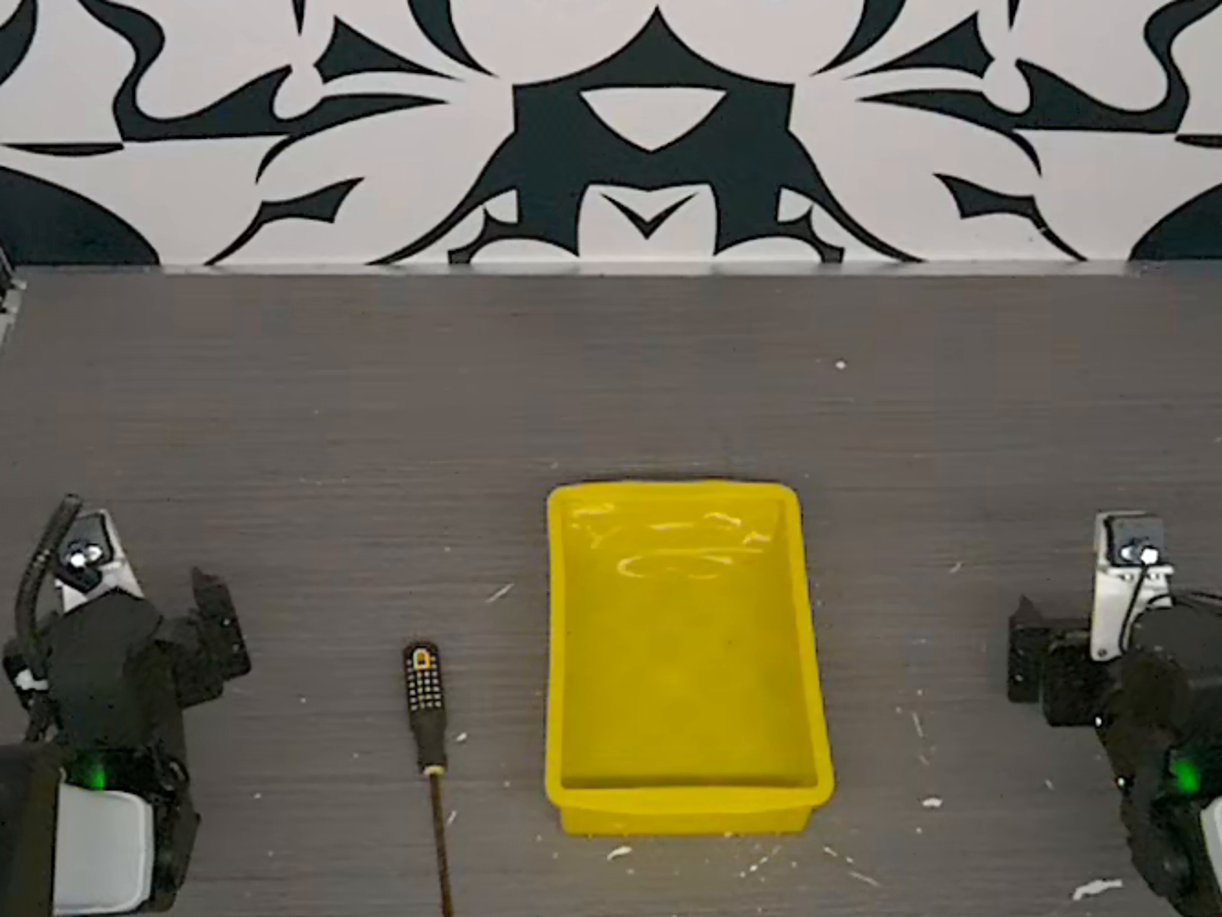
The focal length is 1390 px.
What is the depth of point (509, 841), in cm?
91.1
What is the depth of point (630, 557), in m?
1.063
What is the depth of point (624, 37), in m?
1.109
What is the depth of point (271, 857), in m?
0.901
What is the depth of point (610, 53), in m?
1.121
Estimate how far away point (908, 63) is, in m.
1.125
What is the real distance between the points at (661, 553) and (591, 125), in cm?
37.1
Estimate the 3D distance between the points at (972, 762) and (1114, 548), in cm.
19.7
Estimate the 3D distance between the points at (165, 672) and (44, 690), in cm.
6.7
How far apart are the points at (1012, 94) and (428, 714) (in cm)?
68.7
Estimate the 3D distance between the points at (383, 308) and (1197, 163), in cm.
72.6
